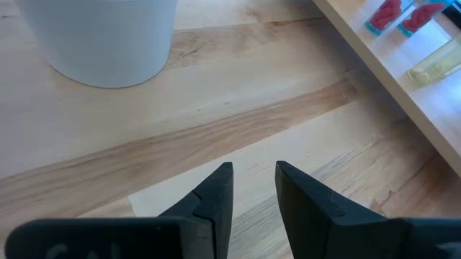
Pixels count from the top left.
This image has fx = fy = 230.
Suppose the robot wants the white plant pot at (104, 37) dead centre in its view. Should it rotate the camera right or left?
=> left
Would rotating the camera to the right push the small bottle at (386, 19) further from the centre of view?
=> no
